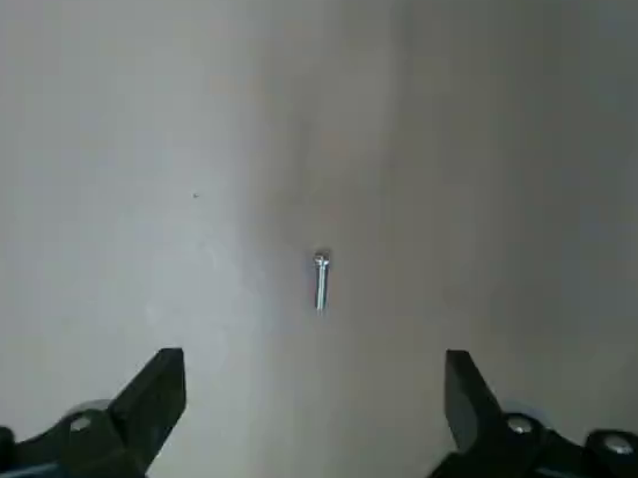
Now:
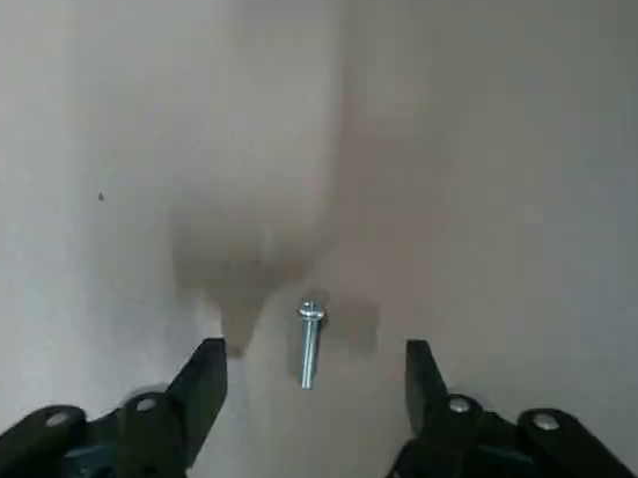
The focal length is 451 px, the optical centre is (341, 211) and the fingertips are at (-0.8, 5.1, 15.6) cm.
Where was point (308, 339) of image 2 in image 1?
[320, 280]
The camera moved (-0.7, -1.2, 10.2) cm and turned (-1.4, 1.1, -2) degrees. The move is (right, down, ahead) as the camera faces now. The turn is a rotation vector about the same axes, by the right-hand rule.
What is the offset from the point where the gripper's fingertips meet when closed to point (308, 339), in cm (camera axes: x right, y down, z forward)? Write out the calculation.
In image 1: (320, 280)
Lens distortion: small
Without the rotation = (320, 280) rotated by (1.4, -1.1, 2) degrees = (309, 268)
Disparity in y = 268 - 339 = -71 px
Pixels from centre = 268 - 211 = 57 px
Depth = (focal length · move down - pixels from centre · move ahead) / disparity = (451 · (-1.2) - 57 · 10.2) / (-71) = (-541.2 - 581.4) / (-71) = -1122.6 / (-71) = 15.8 cm
Right of the camera = (x - centre x) · depth / focal length = (308 - 341) · 15.8 / 451 = -1.2 cm
Down from the camera = (y - centre y) · depth / focal length = (339 - 211) · 15.8 / 451 = 4.5 cm
From the fingertips = (right, down, depth) - fingertips = (-1.2, 4.5, 15.8) - (-0.8, 5.1, 15.6) = (-0.4, -0.6, 0.2) cm
Between the fingers? yes
